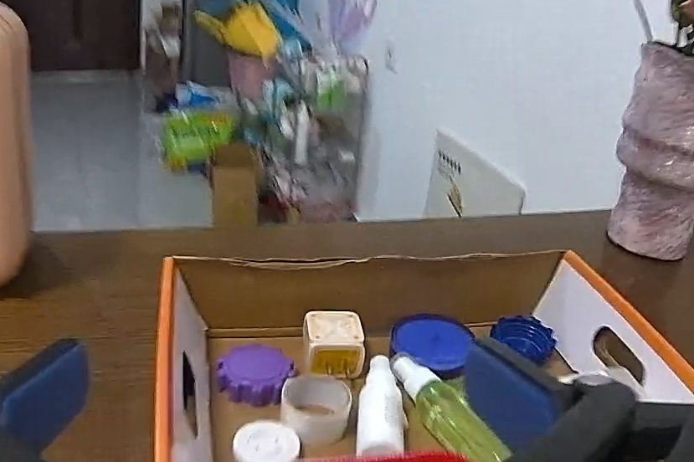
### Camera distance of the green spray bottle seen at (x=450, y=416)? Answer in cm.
36.1 cm.

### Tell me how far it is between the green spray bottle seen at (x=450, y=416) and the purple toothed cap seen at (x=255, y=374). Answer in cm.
13.1 cm.

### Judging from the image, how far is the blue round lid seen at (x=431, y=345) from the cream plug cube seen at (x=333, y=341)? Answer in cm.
8.5 cm.

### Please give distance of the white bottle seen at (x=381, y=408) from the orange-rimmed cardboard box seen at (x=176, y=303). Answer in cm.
14.6 cm.

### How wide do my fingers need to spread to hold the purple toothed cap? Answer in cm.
5.3 cm.

